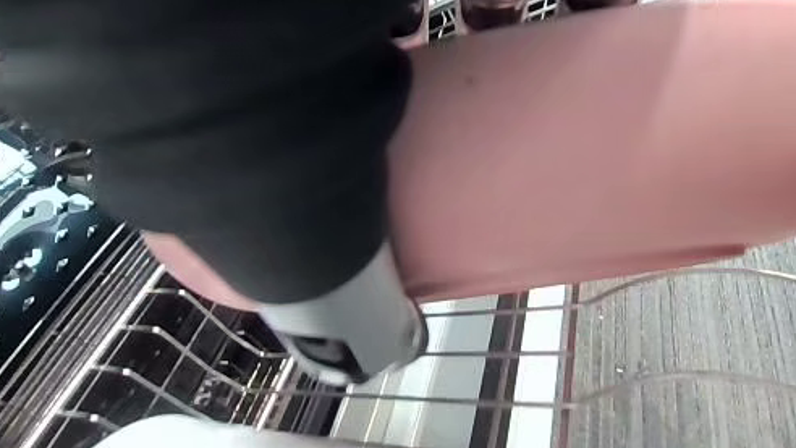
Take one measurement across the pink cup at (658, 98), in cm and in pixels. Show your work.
Physical span ≈ 4.7 cm
Endpoints: (646, 8), (682, 266)
Span in the image = √((682 - 646)² + (266 - 8)²) = 260 px
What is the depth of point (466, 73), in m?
0.083
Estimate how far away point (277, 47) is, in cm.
4.9
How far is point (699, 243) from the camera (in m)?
0.088
